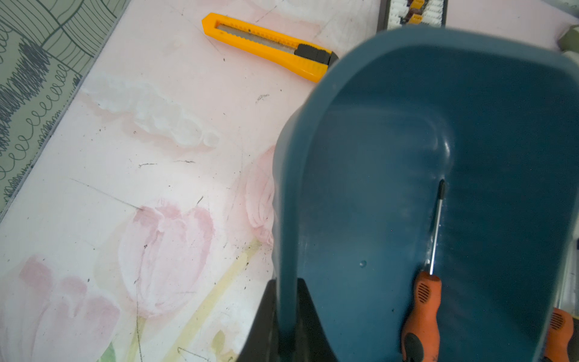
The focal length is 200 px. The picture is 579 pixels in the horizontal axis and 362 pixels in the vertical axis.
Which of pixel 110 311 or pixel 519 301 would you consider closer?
pixel 519 301

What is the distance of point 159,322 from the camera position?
0.189 metres

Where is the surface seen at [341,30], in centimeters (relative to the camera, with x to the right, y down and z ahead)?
(6.3, -15.7, 23.2)

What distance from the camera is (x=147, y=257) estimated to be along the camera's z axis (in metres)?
0.195

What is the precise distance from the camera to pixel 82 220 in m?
0.197

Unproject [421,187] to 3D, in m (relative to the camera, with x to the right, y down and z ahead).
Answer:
(0.105, 0.008, 0.158)

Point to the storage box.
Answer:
[376, 141]

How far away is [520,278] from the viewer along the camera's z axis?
12.9 cm

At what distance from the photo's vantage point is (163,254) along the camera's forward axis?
0.644 feet

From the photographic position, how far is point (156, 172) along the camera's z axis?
20.5cm

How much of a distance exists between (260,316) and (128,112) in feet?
0.774

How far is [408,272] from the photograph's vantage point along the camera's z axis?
0.169 meters

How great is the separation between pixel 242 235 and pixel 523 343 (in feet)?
0.694

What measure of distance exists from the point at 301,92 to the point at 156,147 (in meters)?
0.161

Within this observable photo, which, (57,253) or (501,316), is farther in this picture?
(57,253)

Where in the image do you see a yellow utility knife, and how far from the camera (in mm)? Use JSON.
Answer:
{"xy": [269, 46], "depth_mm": 217}

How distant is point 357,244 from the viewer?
155mm

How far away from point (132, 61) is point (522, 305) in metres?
0.381
